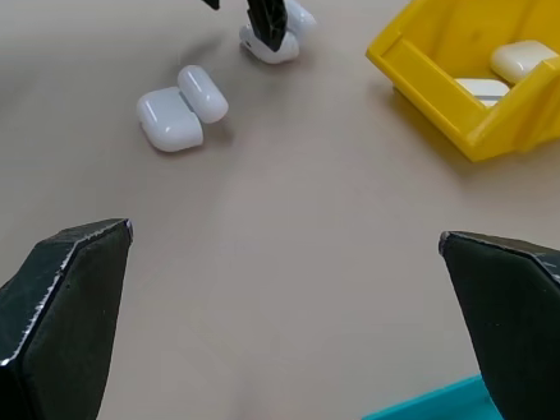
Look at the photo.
What's the z-distance of the point at (44, 194) from the camera (inches)? Return JSON.
Answer: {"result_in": 11.4}
Does the point at (203, 332) appear deeper in the image than the point at (88, 367)? Return JSON.
Answer: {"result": true}
How far is the point at (459, 415) from me, looking through this camera (inches)? Return JSON.
Answer: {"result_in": 8.7}
How far into the scene is the point at (215, 397), counting from the camera (inches)? Return JSON.
Answer: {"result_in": 8.6}
What's the distance from my viewpoint to the point at (186, 92) (inches)? Return JSON.
Answer: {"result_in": 13.1}
